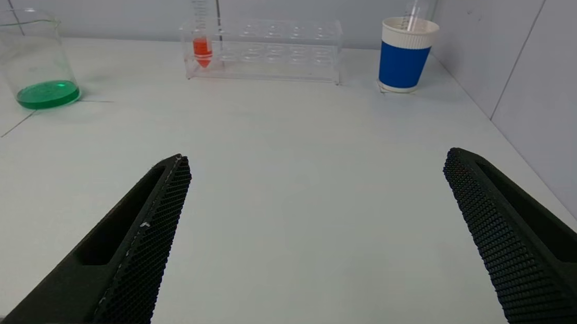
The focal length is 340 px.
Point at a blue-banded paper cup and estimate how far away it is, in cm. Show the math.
Pixel: (405, 44)
Edges: (381, 53), (427, 56)
Size in pixels = sqrt((427 - 381)^2 + (56 - 53)^2) = 46 px
Physical size: about 6.3 cm
Distance = focal length * physical size / size in pixels = 340 * 6.3 / 46 = 46.6 cm
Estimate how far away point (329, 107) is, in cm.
46.0
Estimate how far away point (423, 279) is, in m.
0.25
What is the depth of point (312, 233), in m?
0.28
